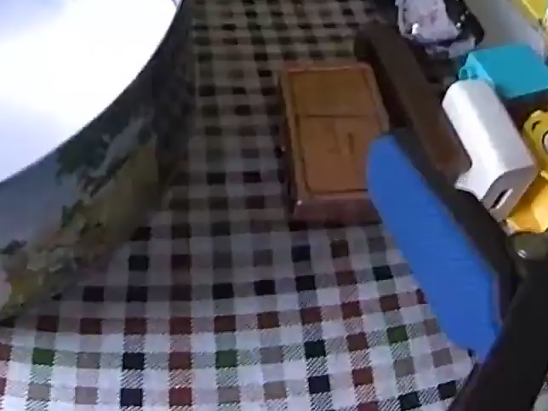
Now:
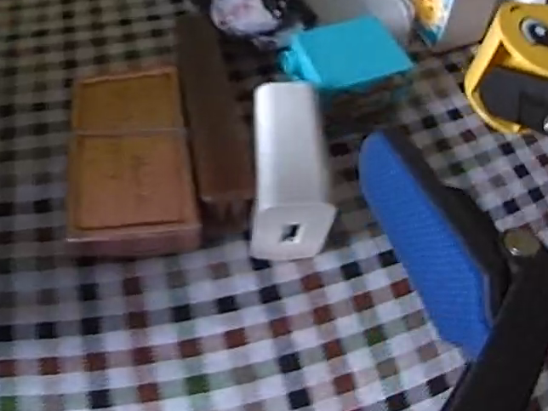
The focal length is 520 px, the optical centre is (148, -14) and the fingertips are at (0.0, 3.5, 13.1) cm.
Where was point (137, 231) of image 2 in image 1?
[355, 197]
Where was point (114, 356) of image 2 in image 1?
[326, 310]
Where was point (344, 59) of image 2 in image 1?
[511, 69]
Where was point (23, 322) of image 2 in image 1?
[241, 280]
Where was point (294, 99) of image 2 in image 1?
[487, 99]
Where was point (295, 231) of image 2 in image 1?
[501, 197]
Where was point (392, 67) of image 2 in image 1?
out of view
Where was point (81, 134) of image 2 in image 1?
[297, 113]
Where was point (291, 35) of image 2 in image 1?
[465, 47]
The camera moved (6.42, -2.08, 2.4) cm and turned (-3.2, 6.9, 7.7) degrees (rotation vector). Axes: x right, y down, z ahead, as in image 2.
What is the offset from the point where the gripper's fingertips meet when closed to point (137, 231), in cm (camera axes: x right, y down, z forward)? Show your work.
Match in image 1: (355, 197)
Lens distortion: too large to triangulate
Estimated depth ≈ 14.7 cm
Right of the camera ≈ -0.3 cm
Down from the camera ≈ 7.5 cm
Offset = (right, down, depth) − fingertips = (-0.3, 7.5, 14.7) − (0.0, 3.5, 13.1) = (-0.3, 4.0, 1.6) cm
Between the fingers? no
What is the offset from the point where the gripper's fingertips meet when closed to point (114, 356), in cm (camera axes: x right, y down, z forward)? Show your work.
Match in image 1: (326, 310)
Lens distortion: too large to triangulate
Estimated depth ≈ 12.7 cm
Right of the camera ≈ -1.0 cm
Down from the camera ≈ 11.1 cm
Offset = (right, down, depth) − fingertips = (-1.0, 11.1, 12.7) − (0.0, 3.5, 13.1) = (-1.0, 7.6, -0.4) cm
Between the fingers? no
